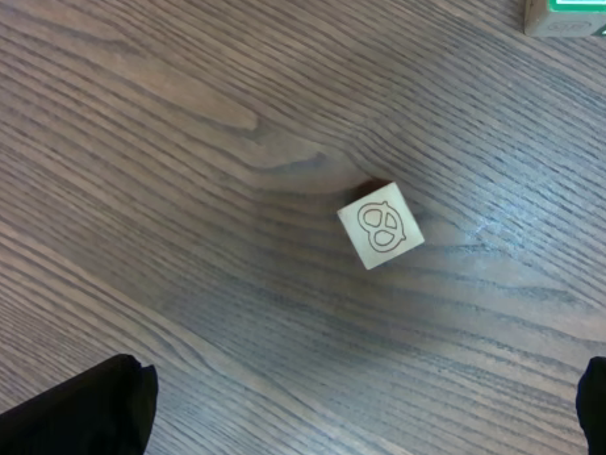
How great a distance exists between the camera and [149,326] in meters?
0.249

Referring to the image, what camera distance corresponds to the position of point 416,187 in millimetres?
212

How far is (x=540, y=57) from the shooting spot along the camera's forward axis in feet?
0.633

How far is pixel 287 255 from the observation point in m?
0.229

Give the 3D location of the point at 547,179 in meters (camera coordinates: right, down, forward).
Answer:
(0.120, -0.024, 0.198)

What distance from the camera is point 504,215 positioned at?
0.204 metres

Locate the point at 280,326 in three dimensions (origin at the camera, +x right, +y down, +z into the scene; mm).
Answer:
(-11, 54, 234)

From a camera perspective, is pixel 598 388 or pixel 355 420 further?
pixel 355 420

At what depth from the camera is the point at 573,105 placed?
0.192 meters

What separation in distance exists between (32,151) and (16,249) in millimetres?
56

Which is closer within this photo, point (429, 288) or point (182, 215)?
point (429, 288)

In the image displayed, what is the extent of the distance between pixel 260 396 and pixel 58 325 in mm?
124

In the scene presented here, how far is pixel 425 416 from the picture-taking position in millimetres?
222

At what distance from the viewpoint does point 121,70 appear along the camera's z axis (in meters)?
0.238

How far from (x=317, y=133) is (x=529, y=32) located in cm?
11.2

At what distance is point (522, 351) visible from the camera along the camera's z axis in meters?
0.208

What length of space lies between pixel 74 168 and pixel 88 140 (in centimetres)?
1.8

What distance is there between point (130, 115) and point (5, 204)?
0.091 metres

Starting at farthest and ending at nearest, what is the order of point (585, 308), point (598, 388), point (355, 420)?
point (355, 420), point (585, 308), point (598, 388)

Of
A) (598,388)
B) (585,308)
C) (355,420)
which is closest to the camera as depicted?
(598,388)

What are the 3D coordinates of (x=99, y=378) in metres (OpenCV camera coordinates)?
(-0.038, 0.028, 0.084)

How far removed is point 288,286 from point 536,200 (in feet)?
0.441
